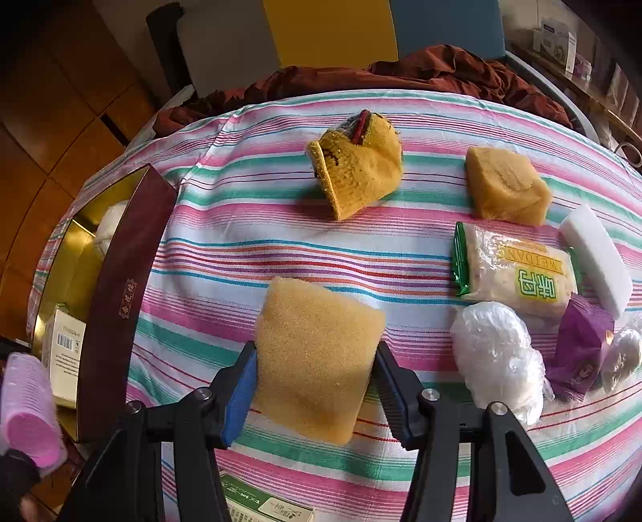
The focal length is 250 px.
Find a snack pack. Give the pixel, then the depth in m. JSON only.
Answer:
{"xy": [517, 269], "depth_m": 0.110}

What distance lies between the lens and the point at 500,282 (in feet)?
0.364

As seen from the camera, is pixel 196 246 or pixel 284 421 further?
pixel 196 246

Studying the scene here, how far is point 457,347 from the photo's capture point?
0.106 m

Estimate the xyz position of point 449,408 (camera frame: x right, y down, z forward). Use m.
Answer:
(0.045, 0.043, 0.065)

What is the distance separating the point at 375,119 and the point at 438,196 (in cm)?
7.5

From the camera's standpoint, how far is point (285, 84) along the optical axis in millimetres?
281

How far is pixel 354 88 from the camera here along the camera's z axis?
26.5cm

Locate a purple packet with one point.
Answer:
(581,345)

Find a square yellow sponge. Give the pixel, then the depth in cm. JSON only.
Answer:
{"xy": [321, 321], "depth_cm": 10.5}

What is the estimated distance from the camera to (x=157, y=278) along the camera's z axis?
0.643 feet

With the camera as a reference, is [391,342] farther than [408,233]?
No

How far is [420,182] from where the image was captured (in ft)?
0.570

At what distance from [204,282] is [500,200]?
0.222 meters

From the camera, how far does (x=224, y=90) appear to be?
0.369 metres

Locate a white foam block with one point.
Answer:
[598, 257]

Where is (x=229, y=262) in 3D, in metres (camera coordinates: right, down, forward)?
(-0.065, -0.013, 0.179)

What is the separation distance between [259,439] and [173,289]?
133mm

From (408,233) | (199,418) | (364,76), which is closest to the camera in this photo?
(199,418)

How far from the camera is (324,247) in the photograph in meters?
0.166

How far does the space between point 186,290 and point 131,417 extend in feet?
0.426
